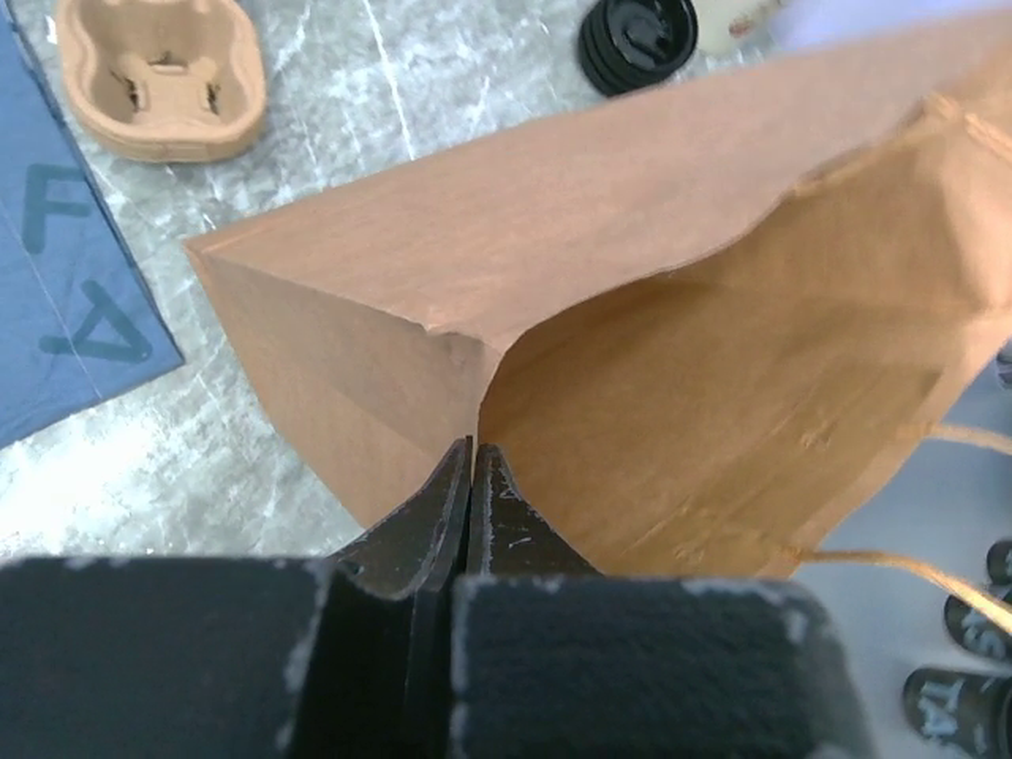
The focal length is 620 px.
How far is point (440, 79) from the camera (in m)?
0.494
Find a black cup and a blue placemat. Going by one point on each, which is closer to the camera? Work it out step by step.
Black cup: at (634, 43), depth ≈ 52.3 cm
Blue placemat: at (86, 336), depth ≈ 36.7 cm
Compare the depths: 36.7 < 52.3
Closer to the camera: blue placemat
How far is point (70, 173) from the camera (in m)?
0.378
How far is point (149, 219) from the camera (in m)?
0.396
